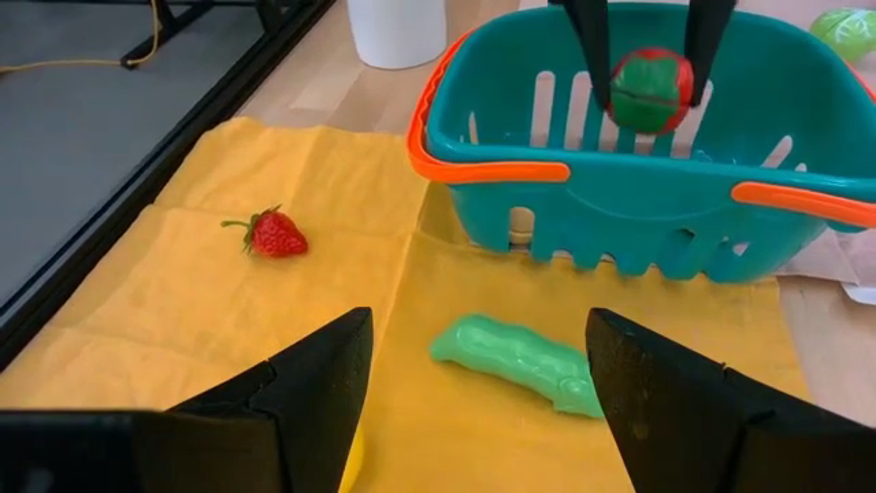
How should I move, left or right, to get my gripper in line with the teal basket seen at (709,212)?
Right, as far as I can tell.
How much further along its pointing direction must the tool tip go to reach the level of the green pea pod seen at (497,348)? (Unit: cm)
Looks like 9.1 cm.
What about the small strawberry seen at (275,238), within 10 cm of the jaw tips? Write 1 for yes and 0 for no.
0
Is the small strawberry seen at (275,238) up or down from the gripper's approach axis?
Shift down.
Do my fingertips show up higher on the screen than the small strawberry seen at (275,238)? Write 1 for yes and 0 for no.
0.
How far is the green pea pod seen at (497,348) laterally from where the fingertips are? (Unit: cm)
Should be 1.7 cm to the right.
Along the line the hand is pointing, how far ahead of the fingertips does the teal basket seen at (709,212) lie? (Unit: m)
Close to 0.088 m.
